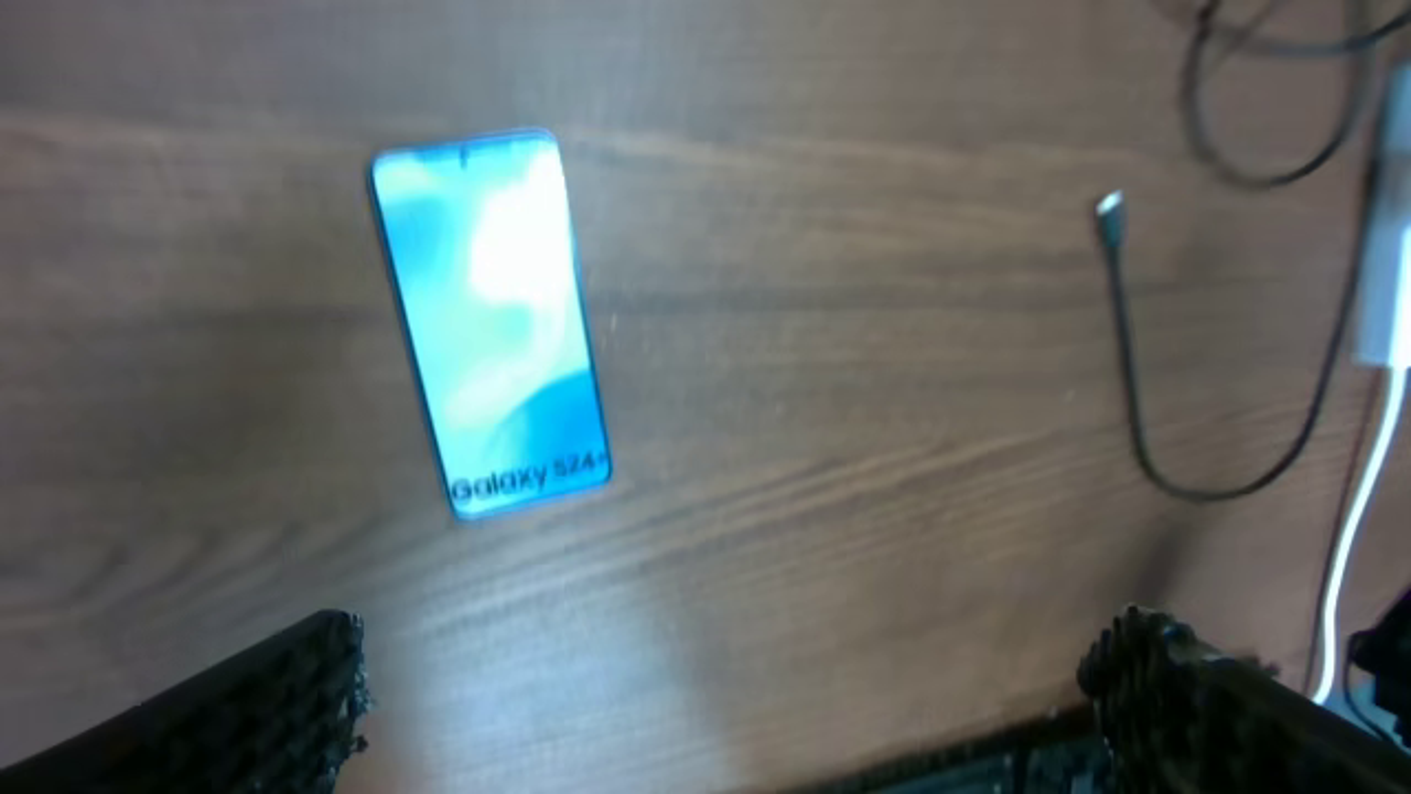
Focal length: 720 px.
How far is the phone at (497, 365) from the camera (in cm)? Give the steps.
Real size ≈ 15.8 cm
Edge pixels: (460, 141), (521, 504)
Size in pixels = √((521 - 460)² + (504 - 141)²) = 368 px
Distance = focal length × real size / size in pixels = 720 × 15.8 / 368 = 30.9 cm
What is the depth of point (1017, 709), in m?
0.479
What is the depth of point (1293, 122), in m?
0.452
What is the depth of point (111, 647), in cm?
29.1
